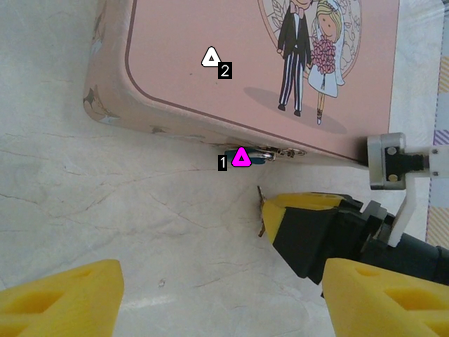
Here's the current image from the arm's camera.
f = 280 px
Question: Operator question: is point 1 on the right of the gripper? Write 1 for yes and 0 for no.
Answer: 1

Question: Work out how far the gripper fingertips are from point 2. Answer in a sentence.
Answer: The Euclidean distance from the gripper fingertips to point 2 is 3.9 in.

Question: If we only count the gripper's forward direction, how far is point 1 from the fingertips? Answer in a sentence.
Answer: In the pointing direction, the distance still to close between the jaws and point 1 is 5.1 in.

